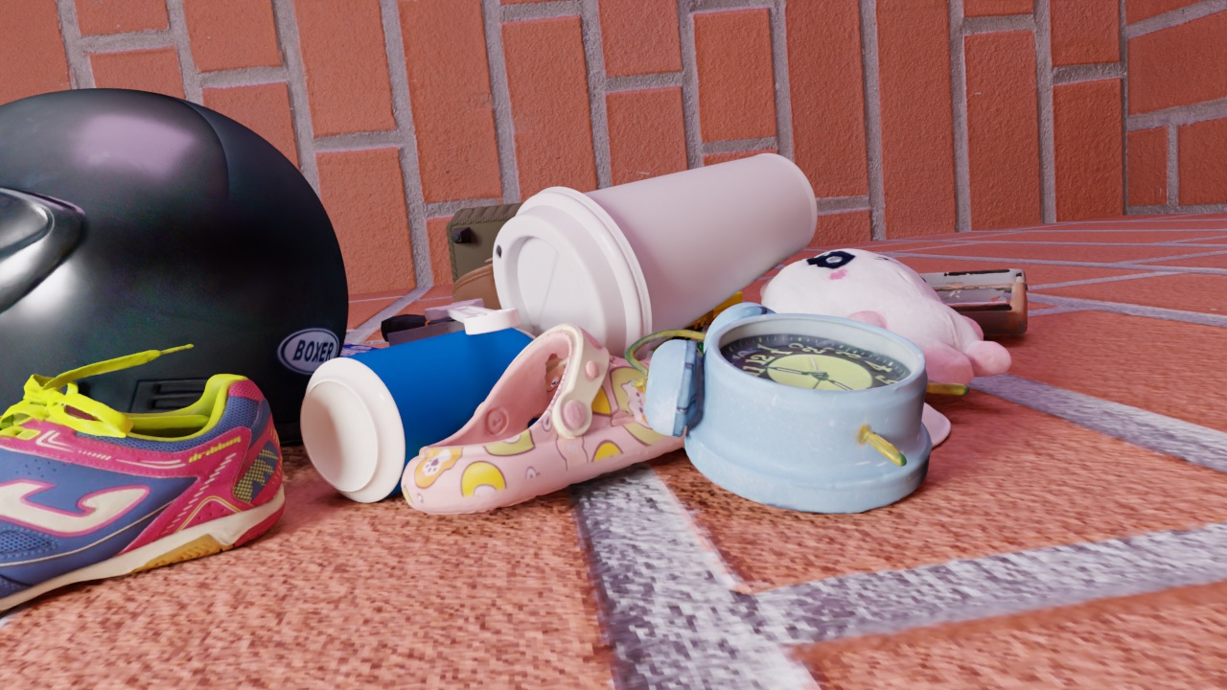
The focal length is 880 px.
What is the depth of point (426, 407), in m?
0.48
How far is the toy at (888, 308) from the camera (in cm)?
59.2
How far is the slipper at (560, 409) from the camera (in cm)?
47.5
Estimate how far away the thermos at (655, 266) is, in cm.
60.9
